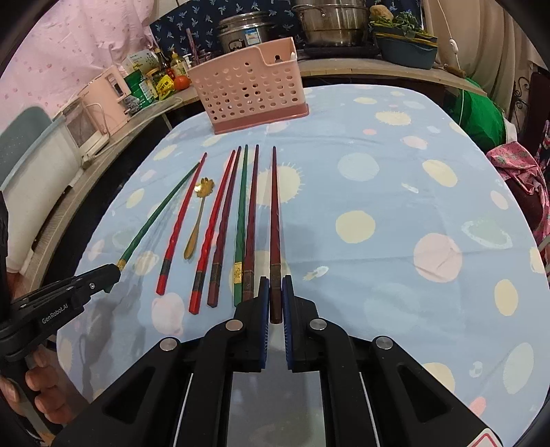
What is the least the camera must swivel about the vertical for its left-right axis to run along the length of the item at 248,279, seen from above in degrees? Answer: around 84°
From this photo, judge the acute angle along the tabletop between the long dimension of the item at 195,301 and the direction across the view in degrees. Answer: around 74°
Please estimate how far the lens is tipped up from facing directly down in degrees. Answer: around 41°
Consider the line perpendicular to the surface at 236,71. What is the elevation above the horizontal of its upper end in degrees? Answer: around 1°
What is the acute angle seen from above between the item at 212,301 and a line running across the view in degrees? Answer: around 79°
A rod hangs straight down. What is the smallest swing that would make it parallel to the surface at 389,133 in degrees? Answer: around 90°
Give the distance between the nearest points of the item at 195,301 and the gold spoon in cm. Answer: around 1.3 cm
